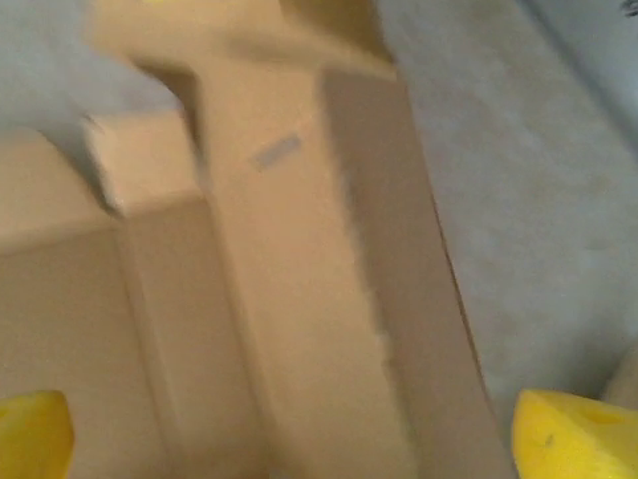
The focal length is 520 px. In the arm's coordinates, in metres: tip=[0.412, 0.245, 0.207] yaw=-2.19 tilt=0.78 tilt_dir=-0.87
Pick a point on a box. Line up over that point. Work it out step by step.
Box: at (244, 321)
Spot straight below the gripper: (205, 393)
Gap right in the image ≈ 0.019 m
Gap up in the image ≈ 0.037 m
Image right, in the arm's axes = (cos(yaw), sin(yaw)) = (cos(-2.19), sin(-2.19)) = (-0.580, -0.814)
Image up, in the arm's axes = (-sin(yaw), cos(yaw)) = (0.814, -0.580)
Move = gap right * image right + gap up * image up = 0.019 * (-0.580, -0.814) + 0.037 * (0.814, -0.580) = (0.019, -0.037) m
Target = tip + move = (0.412, 0.245) + (0.019, -0.037) = (0.431, 0.208) m
Distance to move = sqrt(0.019^2 + (-0.037)^2) = 0.042 m
Already lined up (within 0.02 m)? 0.042 >= 0.02, so no
